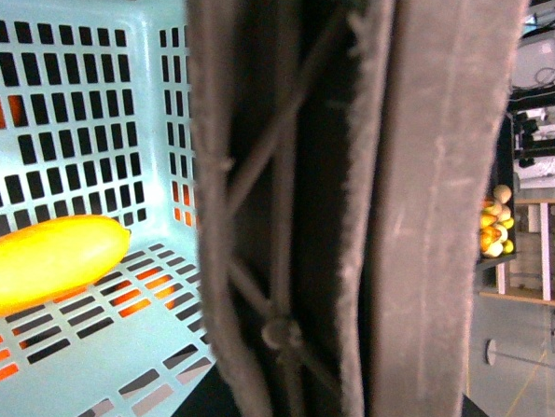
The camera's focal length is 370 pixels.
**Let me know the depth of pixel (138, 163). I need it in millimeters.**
Its depth is about 329 millimetres.

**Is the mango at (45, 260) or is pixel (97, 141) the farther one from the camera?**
My answer is pixel (97, 141).

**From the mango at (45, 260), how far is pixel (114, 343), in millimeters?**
Best guess: 72 millimetres.

